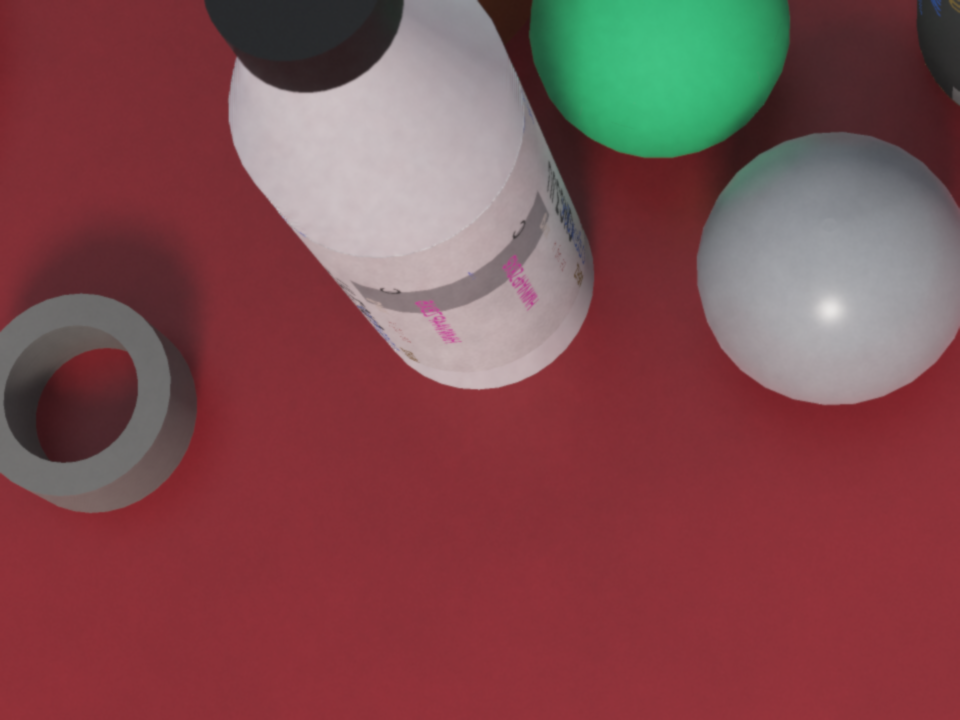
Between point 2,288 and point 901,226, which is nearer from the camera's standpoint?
point 901,226

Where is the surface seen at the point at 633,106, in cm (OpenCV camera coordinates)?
(3.2, -5.3, 44.7)

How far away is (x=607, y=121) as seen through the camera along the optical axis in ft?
1.49

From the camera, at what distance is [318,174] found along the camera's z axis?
0.37m

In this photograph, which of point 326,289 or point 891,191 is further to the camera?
point 326,289

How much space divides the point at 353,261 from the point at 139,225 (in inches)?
5.01

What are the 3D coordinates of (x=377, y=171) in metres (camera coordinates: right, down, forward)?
(-0.018, -0.032, 0.364)

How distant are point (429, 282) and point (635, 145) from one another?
75mm

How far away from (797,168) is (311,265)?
4.97 inches

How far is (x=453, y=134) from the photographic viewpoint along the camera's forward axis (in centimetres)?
36.7

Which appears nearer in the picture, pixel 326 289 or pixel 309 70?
pixel 309 70

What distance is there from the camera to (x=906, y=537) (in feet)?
1.49

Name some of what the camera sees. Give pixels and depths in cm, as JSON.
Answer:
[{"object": "ball", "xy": [832, 268], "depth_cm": 41.6}]

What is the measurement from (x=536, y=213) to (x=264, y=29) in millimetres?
95

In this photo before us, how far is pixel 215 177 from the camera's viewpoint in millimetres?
508

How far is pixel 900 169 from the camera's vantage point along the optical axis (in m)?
0.43

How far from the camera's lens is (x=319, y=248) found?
0.40 m

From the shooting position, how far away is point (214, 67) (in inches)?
20.31
